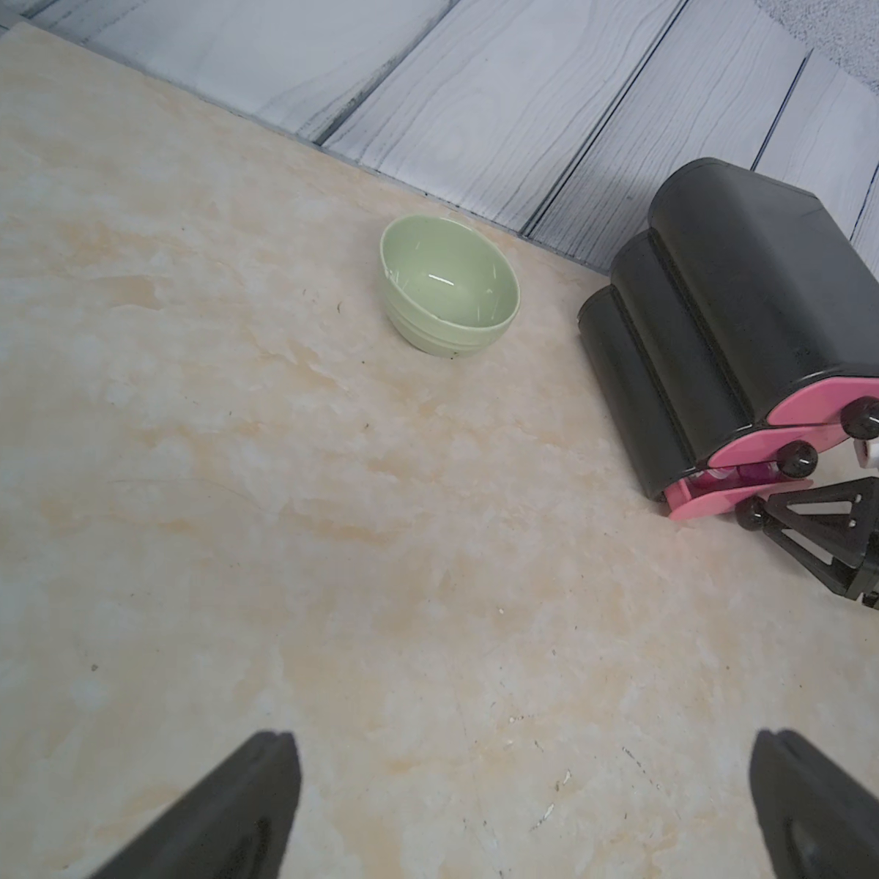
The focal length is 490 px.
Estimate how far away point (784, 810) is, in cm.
8.1
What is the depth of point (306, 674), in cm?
26.7
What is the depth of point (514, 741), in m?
0.298
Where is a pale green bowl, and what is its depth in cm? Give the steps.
Position in the image: (452, 285)
Edges: (446, 219), (456, 356)
Span in the image = sqrt((456 - 446)**2 + (356 - 219)**2) = 137 px
Actual span ~ 10.8 cm
Distance = focal length * actual span / span in the image = 490 * 10.8 / 137 = 38.6 cm
